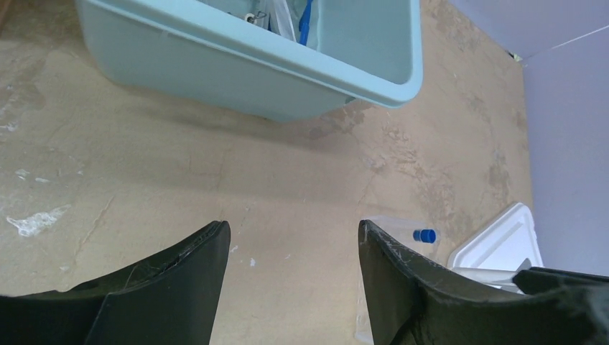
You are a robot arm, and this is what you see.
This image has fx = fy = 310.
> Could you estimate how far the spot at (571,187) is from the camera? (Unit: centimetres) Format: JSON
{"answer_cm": 61.1}
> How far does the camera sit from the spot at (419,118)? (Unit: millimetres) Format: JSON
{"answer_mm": 452}
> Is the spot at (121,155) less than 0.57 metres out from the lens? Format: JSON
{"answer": true}
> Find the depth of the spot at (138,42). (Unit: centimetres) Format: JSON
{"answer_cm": 16.2}
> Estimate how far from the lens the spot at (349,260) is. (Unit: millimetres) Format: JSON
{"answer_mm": 342}
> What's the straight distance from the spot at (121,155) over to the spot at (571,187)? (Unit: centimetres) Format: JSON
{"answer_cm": 76.9}
